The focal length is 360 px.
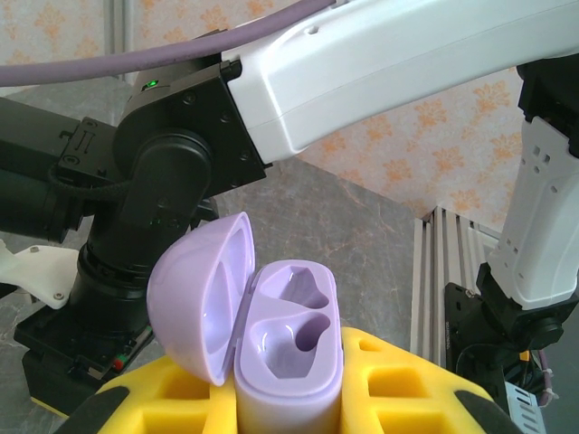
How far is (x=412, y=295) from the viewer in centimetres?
50.5

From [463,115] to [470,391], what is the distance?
64.2 centimetres

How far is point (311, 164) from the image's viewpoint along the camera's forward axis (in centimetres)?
68.5

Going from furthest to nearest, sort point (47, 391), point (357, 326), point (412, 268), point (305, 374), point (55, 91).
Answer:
point (55, 91)
point (412, 268)
point (357, 326)
point (47, 391)
point (305, 374)

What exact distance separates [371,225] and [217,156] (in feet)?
1.523

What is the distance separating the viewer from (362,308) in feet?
1.504

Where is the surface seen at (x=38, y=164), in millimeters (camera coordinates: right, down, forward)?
(-124, -27, 177)

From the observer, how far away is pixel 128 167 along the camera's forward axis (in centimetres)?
16.9

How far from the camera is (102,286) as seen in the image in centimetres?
22.1

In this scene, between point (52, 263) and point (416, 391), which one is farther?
point (52, 263)

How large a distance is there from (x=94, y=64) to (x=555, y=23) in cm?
20.1

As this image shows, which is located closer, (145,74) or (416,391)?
(416,391)

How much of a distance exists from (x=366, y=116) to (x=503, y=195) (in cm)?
60.4

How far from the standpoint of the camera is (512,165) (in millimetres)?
623

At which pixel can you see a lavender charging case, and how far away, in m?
(289, 348), 0.073 m

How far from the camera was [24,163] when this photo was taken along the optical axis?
17.5 centimetres

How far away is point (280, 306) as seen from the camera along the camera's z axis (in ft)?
0.255

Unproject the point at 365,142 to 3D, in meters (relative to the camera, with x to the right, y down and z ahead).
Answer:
(0.155, -0.145, 0.685)
